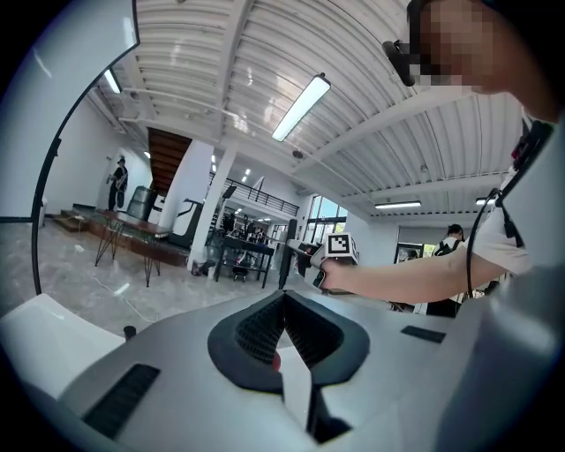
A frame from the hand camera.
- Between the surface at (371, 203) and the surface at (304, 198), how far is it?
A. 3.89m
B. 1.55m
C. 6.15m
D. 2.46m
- D
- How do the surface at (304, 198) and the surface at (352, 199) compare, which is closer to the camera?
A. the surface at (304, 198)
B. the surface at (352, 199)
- B
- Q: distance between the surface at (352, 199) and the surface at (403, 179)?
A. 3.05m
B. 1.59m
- B
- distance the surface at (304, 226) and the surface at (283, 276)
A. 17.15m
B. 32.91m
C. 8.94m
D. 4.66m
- D
